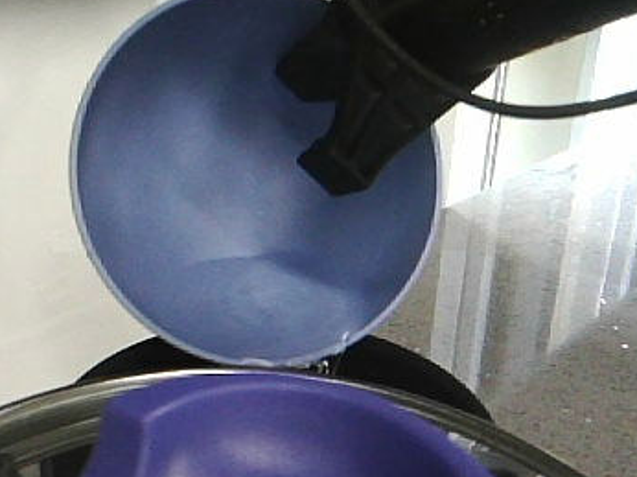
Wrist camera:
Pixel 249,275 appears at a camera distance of 38.5 centimeters.
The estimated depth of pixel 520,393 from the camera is 64.1 centimeters.
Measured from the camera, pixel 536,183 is 103.8 centimeters away.
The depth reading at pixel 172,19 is 35.0 centimeters.
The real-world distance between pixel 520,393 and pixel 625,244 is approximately 30.9 centimeters.
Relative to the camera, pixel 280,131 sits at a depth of 39.8 centimeters.
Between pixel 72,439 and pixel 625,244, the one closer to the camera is pixel 72,439.
